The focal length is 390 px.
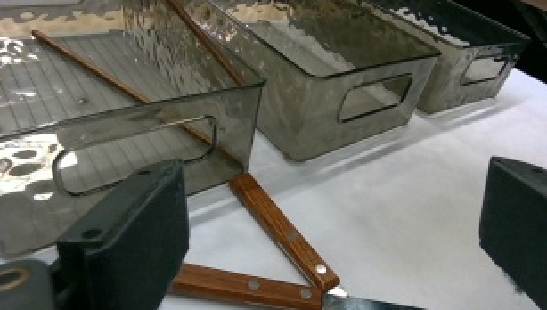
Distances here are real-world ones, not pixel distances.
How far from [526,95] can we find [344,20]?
0.269 m

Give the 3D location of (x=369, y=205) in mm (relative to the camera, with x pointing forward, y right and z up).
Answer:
(276, 70, -37)

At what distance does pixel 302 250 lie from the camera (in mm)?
225

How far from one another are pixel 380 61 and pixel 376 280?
238mm

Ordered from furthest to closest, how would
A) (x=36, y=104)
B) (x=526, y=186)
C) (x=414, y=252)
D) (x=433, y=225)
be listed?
(x=36, y=104)
(x=433, y=225)
(x=414, y=252)
(x=526, y=186)

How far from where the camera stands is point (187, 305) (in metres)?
0.200

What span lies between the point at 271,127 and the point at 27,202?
0.169 metres

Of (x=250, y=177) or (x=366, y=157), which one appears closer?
(x=250, y=177)

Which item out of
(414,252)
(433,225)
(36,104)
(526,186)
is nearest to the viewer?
(526,186)

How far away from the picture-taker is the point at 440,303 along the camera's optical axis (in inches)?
8.65

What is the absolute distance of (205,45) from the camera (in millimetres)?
270

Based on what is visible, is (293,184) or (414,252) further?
(293,184)

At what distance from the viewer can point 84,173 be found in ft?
0.844

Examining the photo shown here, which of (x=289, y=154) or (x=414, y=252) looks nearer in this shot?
(x=414, y=252)

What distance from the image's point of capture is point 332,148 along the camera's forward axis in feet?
1.028

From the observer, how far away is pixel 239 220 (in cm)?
24.9

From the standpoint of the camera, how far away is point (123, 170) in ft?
0.871

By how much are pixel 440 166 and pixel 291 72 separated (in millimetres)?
164

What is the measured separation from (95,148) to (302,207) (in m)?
0.148

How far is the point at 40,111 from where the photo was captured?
30.2 centimetres

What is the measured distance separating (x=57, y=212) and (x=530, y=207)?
0.205 metres

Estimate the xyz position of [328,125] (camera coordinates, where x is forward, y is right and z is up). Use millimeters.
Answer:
(288, 42, 22)

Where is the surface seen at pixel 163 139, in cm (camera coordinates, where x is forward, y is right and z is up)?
(29.5, -8.1, 1.1)
